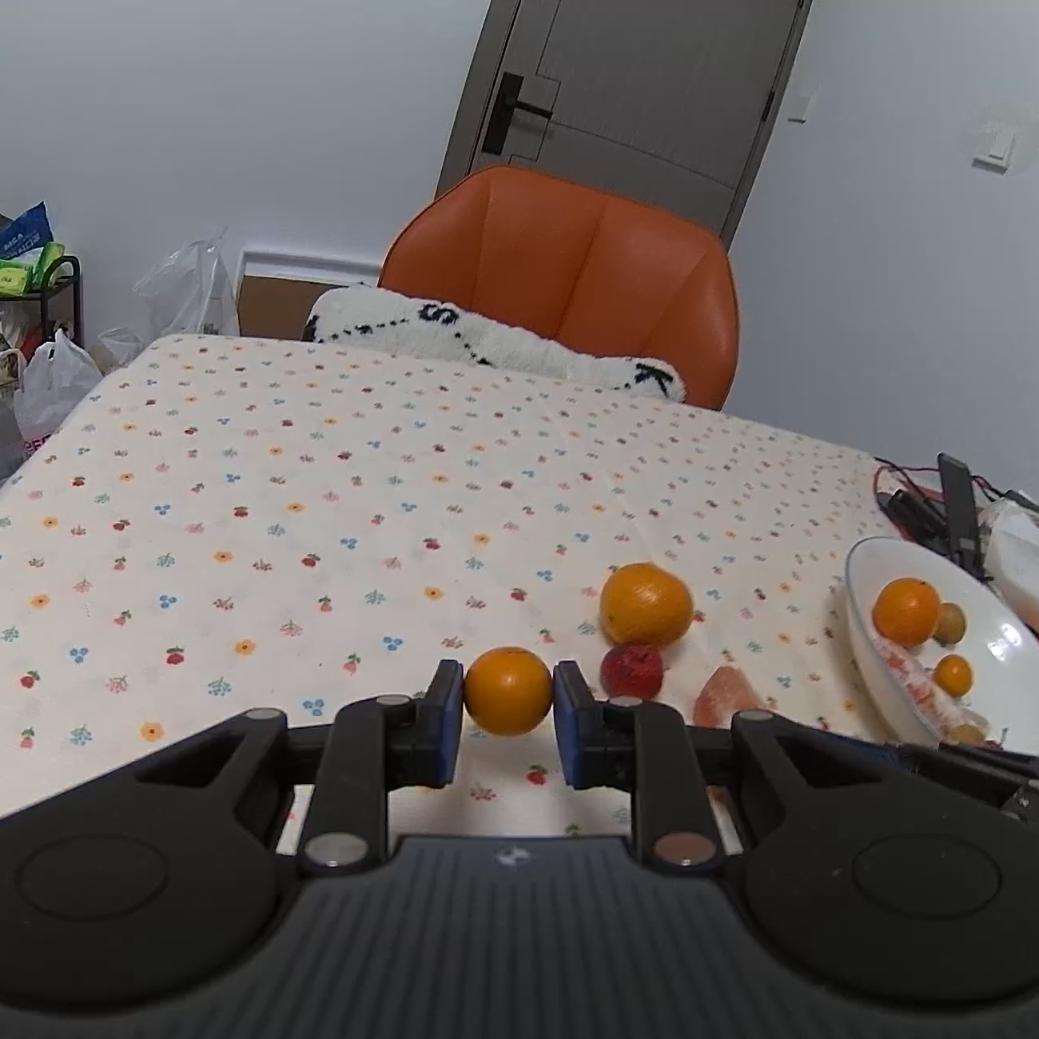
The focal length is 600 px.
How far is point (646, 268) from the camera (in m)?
0.720
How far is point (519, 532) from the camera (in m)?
0.289
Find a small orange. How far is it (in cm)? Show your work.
Pixel: (508, 690)
Edges: (508, 646), (508, 736)
Apparent size = 736 - 646 = 90 px
Actual size ≈ 2.3 cm
Depth = focal length * actual size / apparent size = 600 * 2.3 / 90 = 15.3 cm
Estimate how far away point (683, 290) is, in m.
0.703
